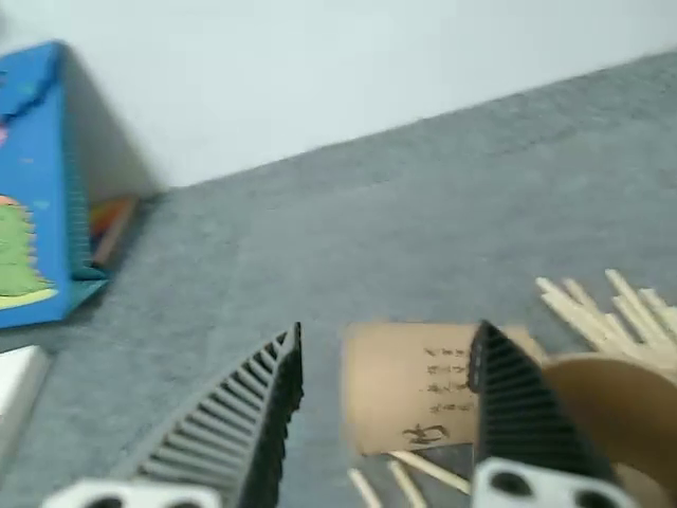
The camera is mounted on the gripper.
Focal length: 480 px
The range from the camera to the spot at pixel <161, 387> is 35.8cm.
In camera coordinates, the blue box @ <37, 180> has a depth of 43.7cm.
The distance from the camera to the spot at pixel <20, 105> is 44.2cm.
Of the pair the spot at pixel <138, 217> and the spot at pixel <1, 69>, the one farther out is the spot at pixel <138, 217>.
Between the spot at pixel <629, 35> and the spot at pixel <143, 116>, the one more in the foreground is the spot at pixel <629, 35>.
The photo places the spot at pixel <506, 26> at a depth of 45.0cm.
